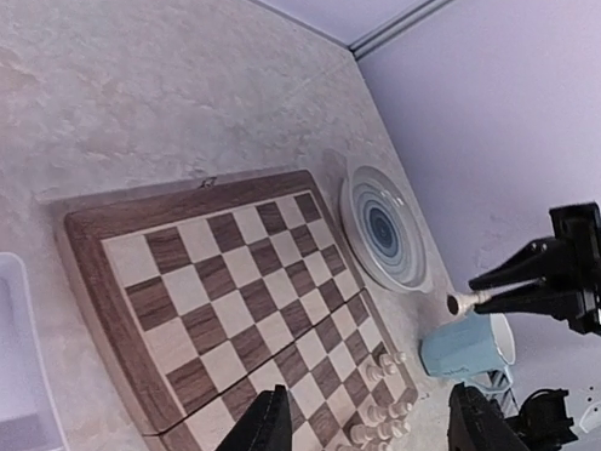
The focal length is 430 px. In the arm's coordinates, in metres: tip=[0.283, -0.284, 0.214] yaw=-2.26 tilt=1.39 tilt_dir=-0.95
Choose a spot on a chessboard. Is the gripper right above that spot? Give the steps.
Chessboard: pixel (221, 292)
Spot straight below the gripper: (82, 443)
Error right in the picture: about 0.060 m
Error up in the picture: about 0.132 m
Picture right, in the arm's axes = (cos(yaw), sin(yaw)) = (cos(-2.26), sin(-2.26)) = (-0.636, -0.772)
Picture up, in the arm's axes = (-sin(yaw), cos(yaw)) = (0.772, -0.636)
Move = error right * picture right + error up * picture up = 0.060 * (-0.636, -0.772) + 0.132 * (0.772, -0.636) = (0.064, -0.130) m
New position = tip + move = (0.283, -0.284) + (0.064, -0.130) = (0.347, -0.414) m
Distance to move = sqrt(0.064^2 + (-0.130)^2) = 0.145 m
Lined up (within 0.02 m)? 0.145 >= 0.02, so no
